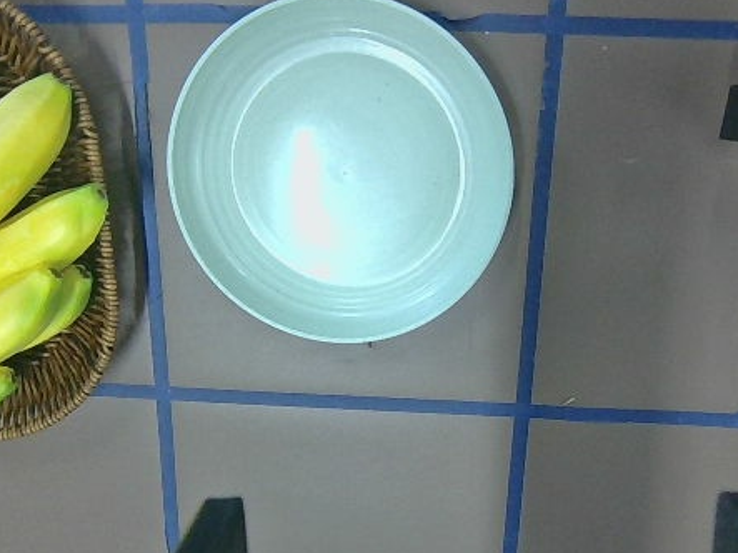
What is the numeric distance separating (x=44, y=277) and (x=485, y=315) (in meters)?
0.253

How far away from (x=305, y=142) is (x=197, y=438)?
0.215m

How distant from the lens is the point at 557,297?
18.75 inches

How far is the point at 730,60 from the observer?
1.411 feet

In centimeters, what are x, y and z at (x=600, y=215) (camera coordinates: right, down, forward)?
(13.8, -3.6, 46.1)

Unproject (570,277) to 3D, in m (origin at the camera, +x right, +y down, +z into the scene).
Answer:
(0.124, 0.000, 0.472)

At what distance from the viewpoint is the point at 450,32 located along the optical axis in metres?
0.444

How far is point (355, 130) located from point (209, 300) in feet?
0.473

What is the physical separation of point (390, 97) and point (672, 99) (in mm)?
160

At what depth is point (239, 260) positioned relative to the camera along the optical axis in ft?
1.562

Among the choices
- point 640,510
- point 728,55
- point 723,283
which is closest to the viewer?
point 728,55

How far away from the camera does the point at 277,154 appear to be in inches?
18.30

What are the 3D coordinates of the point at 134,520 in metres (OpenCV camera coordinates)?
(-0.165, 0.172, 0.553)

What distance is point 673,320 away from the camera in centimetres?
47.1

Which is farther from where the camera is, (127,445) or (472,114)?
(127,445)

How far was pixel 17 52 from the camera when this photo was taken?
0.458 metres

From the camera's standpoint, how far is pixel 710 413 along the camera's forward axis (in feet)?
1.589

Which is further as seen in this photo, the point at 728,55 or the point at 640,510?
the point at 640,510

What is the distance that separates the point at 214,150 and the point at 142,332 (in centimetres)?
13.3

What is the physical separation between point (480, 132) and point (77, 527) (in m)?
0.393

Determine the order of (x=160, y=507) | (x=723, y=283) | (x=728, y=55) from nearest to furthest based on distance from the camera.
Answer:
(x=728, y=55) < (x=723, y=283) < (x=160, y=507)

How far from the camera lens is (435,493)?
0.521 metres
